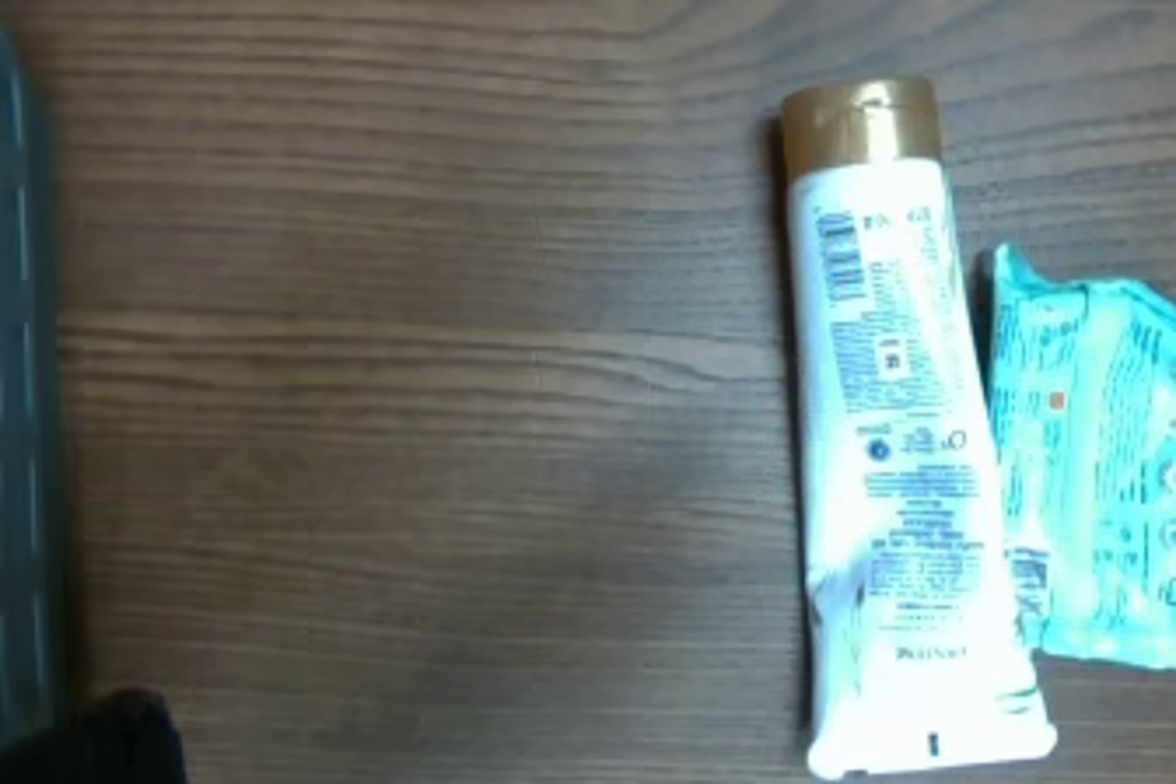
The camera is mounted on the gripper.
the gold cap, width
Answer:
approx. 2.5 cm
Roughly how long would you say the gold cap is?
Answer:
approx. 4.6 cm
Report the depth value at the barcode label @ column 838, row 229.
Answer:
approx. 33.2 cm
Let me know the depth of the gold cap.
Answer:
approx. 33.1 cm
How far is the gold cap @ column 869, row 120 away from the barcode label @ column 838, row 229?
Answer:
approx. 3.3 cm
